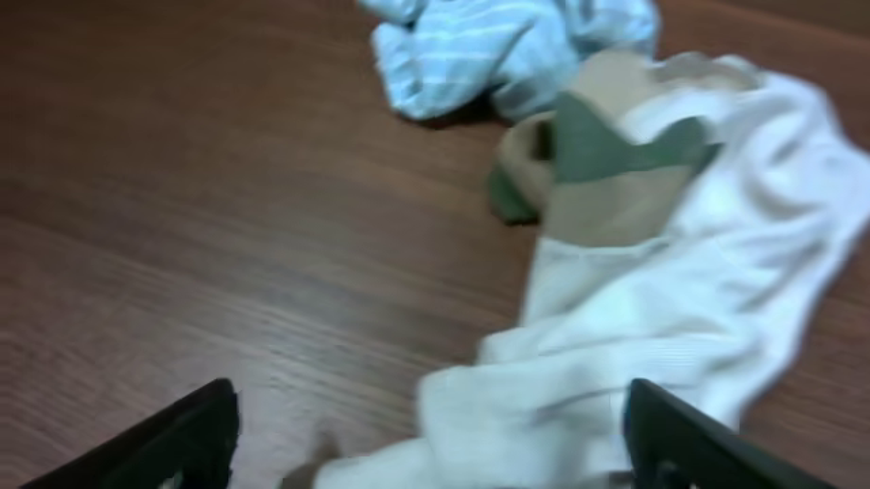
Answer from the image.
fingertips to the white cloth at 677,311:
81 millimetres
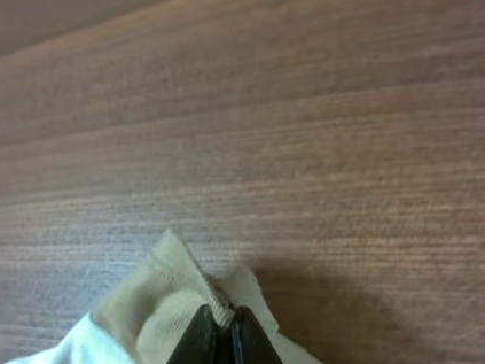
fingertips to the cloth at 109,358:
78 millimetres
